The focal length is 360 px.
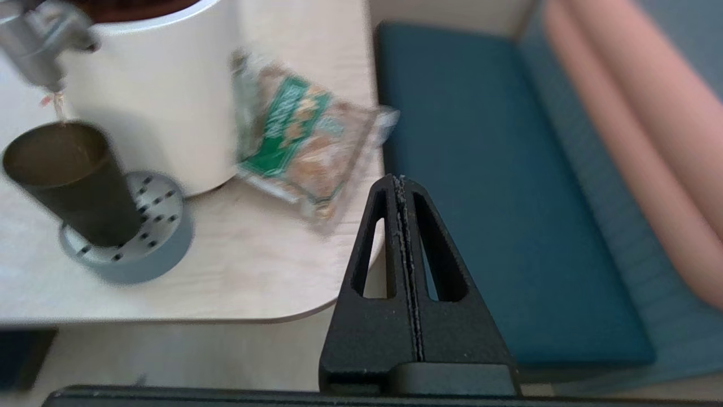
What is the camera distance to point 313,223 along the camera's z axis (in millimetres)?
474

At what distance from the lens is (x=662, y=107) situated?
0.76 metres

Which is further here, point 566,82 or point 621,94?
point 566,82

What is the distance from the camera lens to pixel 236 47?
14.66 inches

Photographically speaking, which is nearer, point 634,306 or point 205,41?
point 205,41

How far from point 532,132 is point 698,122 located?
42.1cm

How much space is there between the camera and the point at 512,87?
120.5 cm

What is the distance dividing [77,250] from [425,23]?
1.35 m

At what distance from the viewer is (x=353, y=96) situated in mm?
621

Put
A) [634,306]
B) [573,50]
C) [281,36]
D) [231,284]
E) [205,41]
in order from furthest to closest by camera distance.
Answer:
[573,50] > [634,306] > [281,36] > [231,284] > [205,41]

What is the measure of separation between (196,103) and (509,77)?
1.15 m

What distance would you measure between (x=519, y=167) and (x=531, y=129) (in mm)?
173

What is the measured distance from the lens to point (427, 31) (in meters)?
1.33

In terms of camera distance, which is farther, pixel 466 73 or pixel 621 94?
pixel 466 73

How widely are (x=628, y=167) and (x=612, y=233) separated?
7.17 inches

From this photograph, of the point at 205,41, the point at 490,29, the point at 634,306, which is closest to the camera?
the point at 205,41

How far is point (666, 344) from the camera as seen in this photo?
775mm

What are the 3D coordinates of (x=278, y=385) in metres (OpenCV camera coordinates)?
(-0.232, 0.513, 1.007)

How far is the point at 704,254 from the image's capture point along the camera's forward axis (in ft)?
2.23

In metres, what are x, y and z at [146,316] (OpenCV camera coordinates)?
(-0.230, 0.122, 0.384)

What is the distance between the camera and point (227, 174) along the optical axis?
46.7cm

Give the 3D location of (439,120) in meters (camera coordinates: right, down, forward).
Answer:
(0.230, -0.244, 1.075)

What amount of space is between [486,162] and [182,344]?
3.285 feet
